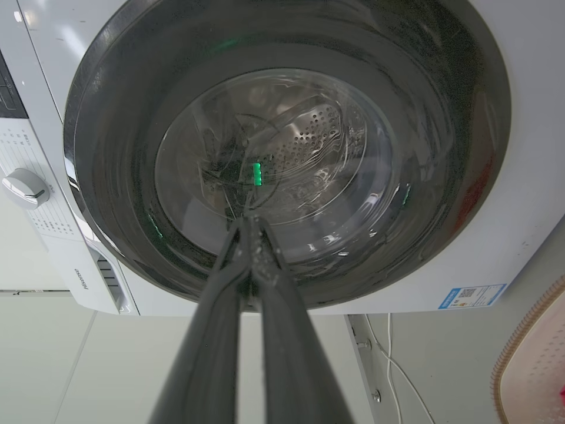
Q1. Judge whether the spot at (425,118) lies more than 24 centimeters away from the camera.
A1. Yes.

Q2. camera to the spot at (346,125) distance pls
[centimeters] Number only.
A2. 34.0

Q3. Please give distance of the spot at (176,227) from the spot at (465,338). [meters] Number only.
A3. 0.723

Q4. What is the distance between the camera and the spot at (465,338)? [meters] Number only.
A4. 0.730

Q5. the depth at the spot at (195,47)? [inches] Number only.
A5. 9.3

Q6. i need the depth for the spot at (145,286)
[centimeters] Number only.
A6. 44.7

